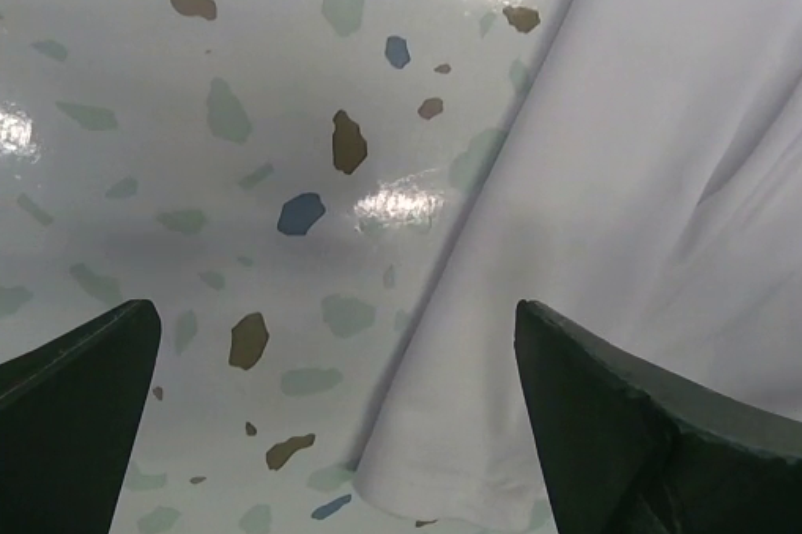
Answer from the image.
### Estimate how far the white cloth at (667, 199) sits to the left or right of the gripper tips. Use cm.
12.1 to the right

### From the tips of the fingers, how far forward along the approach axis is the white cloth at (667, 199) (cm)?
7.5

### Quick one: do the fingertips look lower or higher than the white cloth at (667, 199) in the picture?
lower

